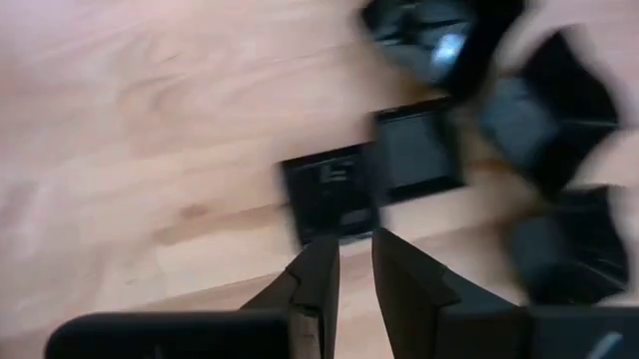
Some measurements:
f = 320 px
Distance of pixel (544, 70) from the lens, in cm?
Its depth is about 21.3 centimeters.
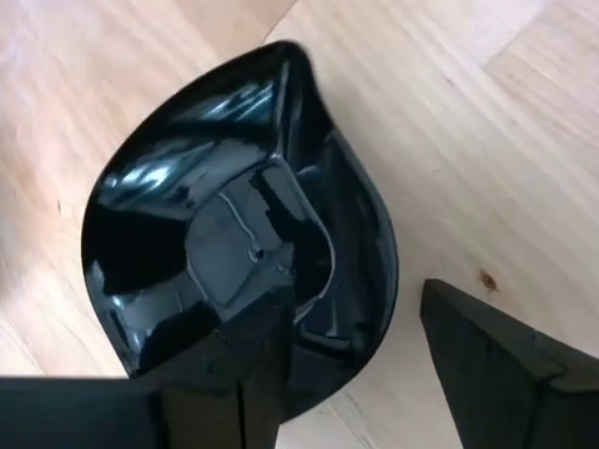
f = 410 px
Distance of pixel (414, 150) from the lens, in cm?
Its depth is about 10.9 centimeters.
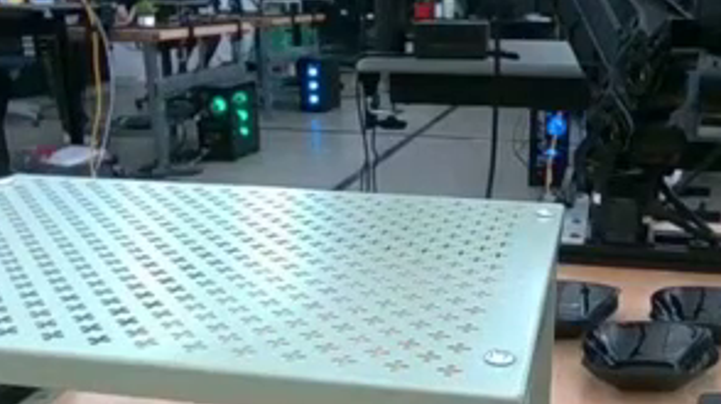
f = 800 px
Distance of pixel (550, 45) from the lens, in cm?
Its depth is about 130.9 centimeters.
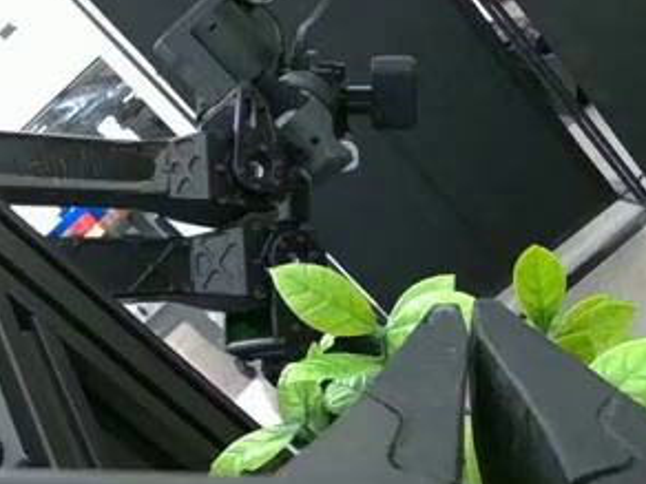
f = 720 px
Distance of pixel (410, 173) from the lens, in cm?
Its depth is about 207.4 centimeters.
